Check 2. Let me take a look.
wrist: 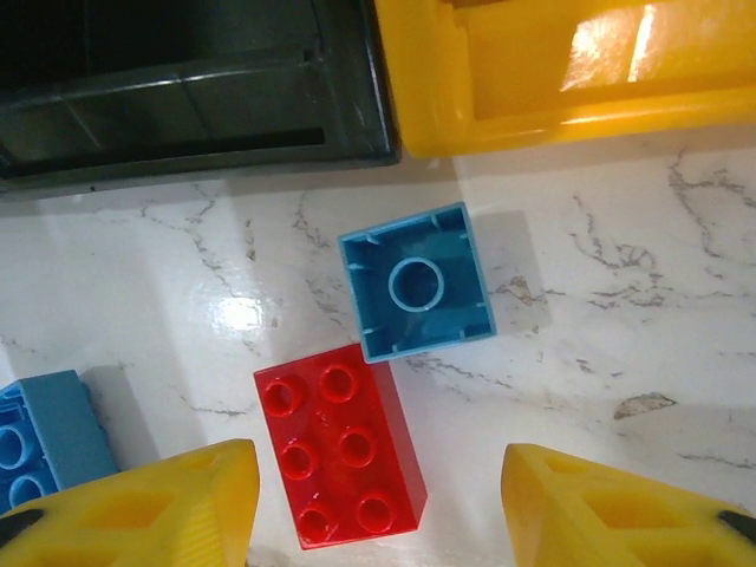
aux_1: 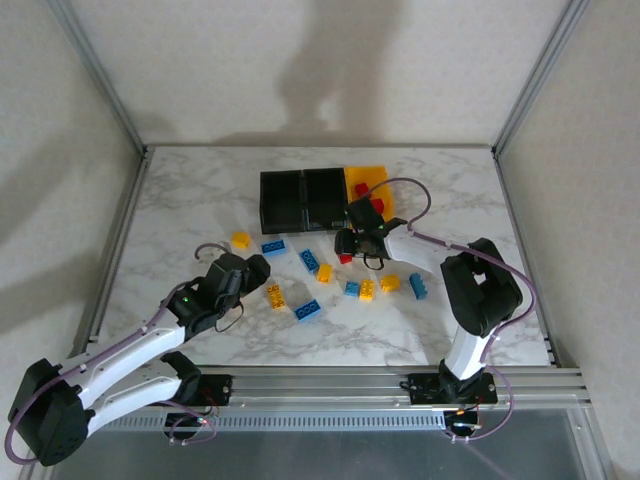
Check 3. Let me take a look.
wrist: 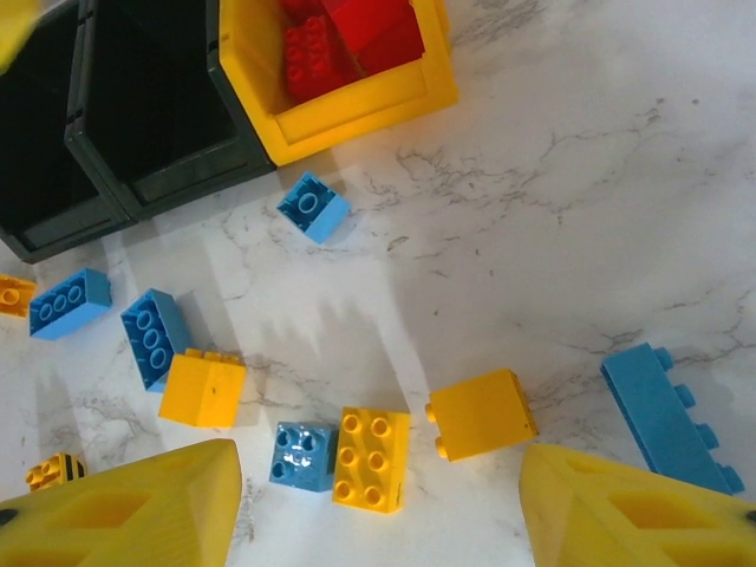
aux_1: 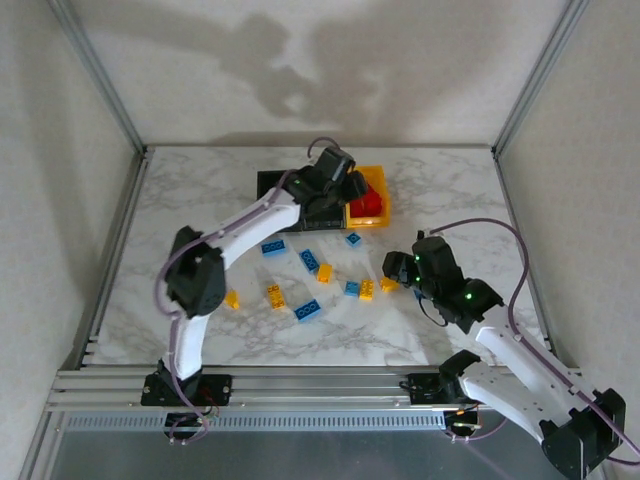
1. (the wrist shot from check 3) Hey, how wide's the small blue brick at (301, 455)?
approximately 3.4 cm
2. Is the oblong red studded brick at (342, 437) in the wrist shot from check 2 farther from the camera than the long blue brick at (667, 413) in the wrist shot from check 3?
no
